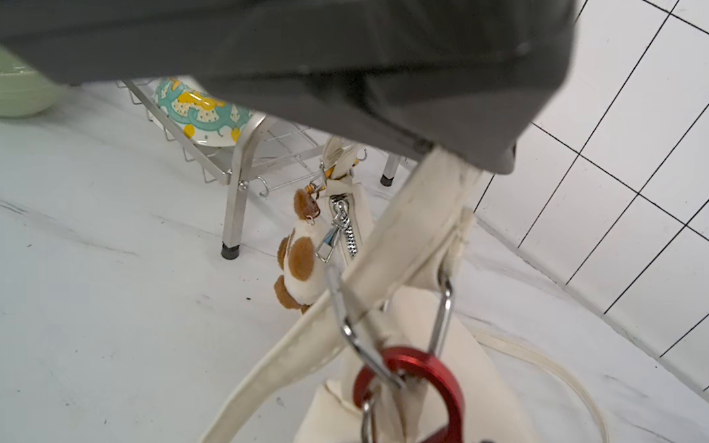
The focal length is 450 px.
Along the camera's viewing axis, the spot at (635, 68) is 42.6 centimetres out.
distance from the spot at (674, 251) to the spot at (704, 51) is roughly 19.8 centimetres
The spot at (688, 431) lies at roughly 42.1 centimetres from the camera.
